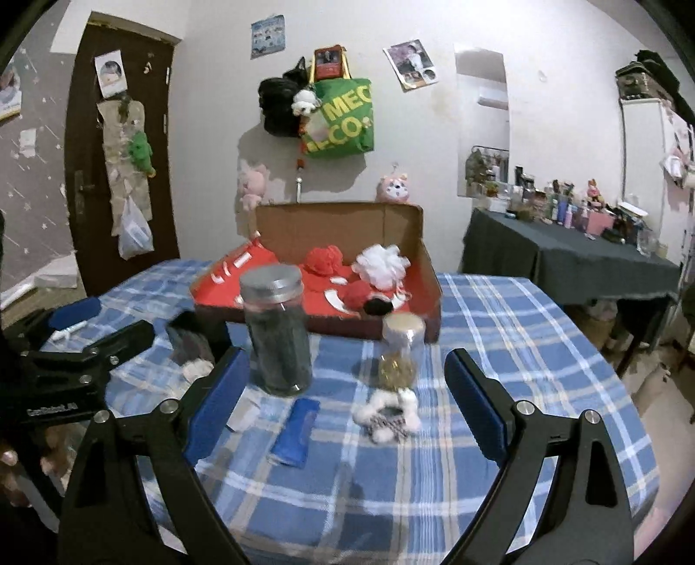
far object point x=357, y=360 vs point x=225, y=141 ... point x=225, y=141
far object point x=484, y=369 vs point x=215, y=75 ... point x=215, y=75
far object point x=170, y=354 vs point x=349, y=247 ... point x=349, y=247
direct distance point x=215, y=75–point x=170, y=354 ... 167 cm
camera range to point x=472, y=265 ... 126 cm
